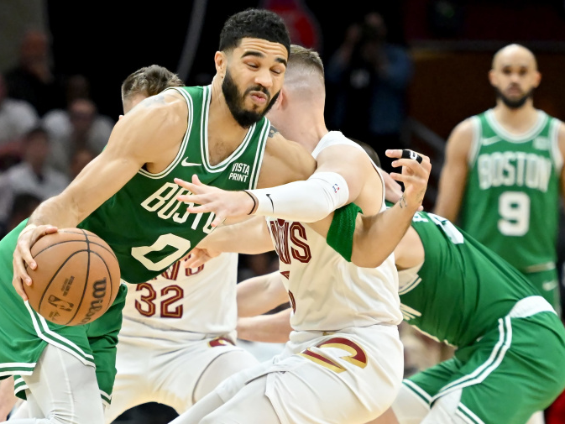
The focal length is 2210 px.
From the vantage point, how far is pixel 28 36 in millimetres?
22446

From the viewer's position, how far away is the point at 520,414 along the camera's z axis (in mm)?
9572

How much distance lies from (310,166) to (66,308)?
1.42m

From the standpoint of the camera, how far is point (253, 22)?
8.53m

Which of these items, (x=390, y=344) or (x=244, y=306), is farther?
(x=244, y=306)

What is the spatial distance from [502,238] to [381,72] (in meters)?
8.29

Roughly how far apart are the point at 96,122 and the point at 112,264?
14219mm

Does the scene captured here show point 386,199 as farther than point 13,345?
Yes

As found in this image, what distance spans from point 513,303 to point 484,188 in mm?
4384

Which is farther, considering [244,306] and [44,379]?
[244,306]

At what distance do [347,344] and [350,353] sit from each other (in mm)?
64

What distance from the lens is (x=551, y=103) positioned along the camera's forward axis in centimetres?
2587

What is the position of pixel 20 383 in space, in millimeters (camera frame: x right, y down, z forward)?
(-1034, 676, 8727)

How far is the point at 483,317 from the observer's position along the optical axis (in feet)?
32.0

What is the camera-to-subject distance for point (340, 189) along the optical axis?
841cm

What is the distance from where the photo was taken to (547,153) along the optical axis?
1401 cm

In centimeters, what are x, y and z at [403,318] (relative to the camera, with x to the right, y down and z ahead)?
(55, 49, 1009)

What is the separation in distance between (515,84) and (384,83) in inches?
328

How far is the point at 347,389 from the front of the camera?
8.47 m

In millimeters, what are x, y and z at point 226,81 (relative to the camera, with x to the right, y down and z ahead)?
(-219, -507, 8623)

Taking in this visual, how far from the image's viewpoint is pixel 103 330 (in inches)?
359
